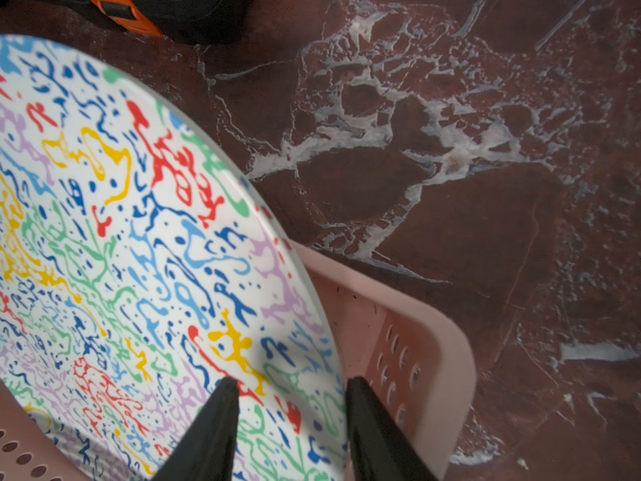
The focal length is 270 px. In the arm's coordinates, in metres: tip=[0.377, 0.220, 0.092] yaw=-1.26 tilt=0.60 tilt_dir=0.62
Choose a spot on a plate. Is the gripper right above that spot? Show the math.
Plate: at (127, 276)
Where the gripper would land: (292, 390)
Offset right in the picture ≈ -0.069 m
Offset up in the picture ≈ 0.036 m
Picture right, in the arm's axes = (cos(yaw), sin(yaw)) = (cos(-1.26), sin(-1.26)) = (0.306, -0.952)
Picture up, in the arm's axes = (-sin(yaw), cos(yaw)) = (0.952, 0.306)
Move = offset right × picture right + offset up × picture up = -0.069 × (0.306, -0.952) + 0.036 × (0.952, 0.306) = (0.013, 0.077) m
Goal = tip + move = (0.377, 0.220) + (0.013, 0.077) = (0.390, 0.297) m
Length of the move = √(0.013² + 0.077²) = 0.078 m
Lined up (within 0.02 m)? 0.078 ≥ 0.02, so no
